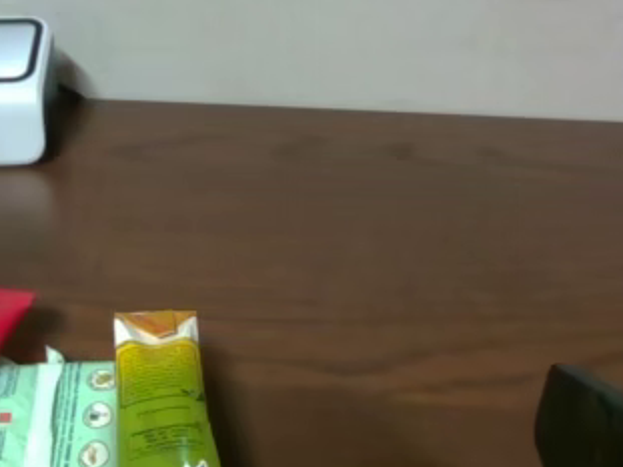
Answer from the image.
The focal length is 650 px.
Figure out the depth difference between the spot at pixel 279,215 and the closer spot at pixel 465,433
[centimeters]
=> 13.6 centimeters
If I'm looking through this camera, how far away is the spot at pixel 183,159? [centimeters]
=> 51.0 centimeters
From the camera's viewpoint, is the spot at pixel 91,311 closer in than the spot at pixel 299,461?
=> no
What's the camera depth reading for the spot at pixel 303,303? [centimeters]
=> 38.0 centimeters
How far off is the spot at pixel 331,319 from whoever took this picture? [centimeters]
=> 37.1 centimeters
